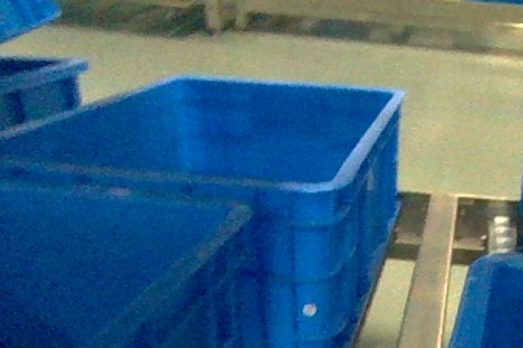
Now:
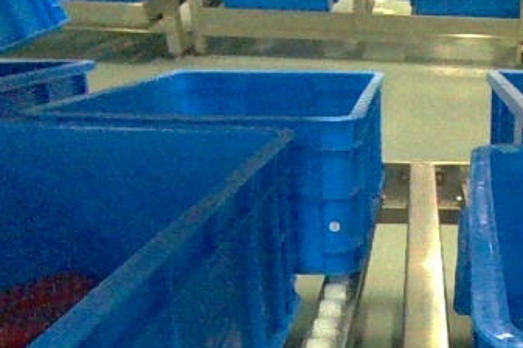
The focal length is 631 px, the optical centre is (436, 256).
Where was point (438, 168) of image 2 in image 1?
[462, 201]
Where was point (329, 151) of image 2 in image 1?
[303, 226]
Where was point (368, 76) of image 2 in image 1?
[385, 97]
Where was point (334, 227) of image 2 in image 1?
[309, 311]
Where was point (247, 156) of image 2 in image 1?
[194, 237]
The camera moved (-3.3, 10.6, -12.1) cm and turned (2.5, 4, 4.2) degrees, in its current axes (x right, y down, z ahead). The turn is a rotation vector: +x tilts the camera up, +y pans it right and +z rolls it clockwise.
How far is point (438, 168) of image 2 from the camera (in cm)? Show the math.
Same point in image 1: (462, 201)
Lens distortion: small
Without the rotation = (462, 201) rotated by (-2.5, -4, -4.2) degrees = (415, 229)
Shift in y = 229 - 168 = 61 px
Pixels from centre = 229 - 256 = -27 px
Depth = (focal length * move down - pixels from centre * move ahead) / shift = (631 * 10.6 - (-27) * (-12.1)) / 61 = (6688.6 - 326.7) / 61 = 6361.9 / 61 = 104.3 cm
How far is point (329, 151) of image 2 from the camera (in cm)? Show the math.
Same point in image 1: (303, 226)
Lens distortion: small
Without the rotation = (303, 226) rotated by (-2.5, -4, -4.2) degrees = (256, 265)
Shift in y = 265 - 151 = 114 px
Pixels from centre = 265 - 256 = 9 px
Depth = (focal length * move down - pixels from centre * move ahead) / shift = (631 * 10.6 - 9 * (-12.1)) / 114 = (6688.6 - (-108.9)) / 114 = 6797.5 / 114 = 59.6 cm
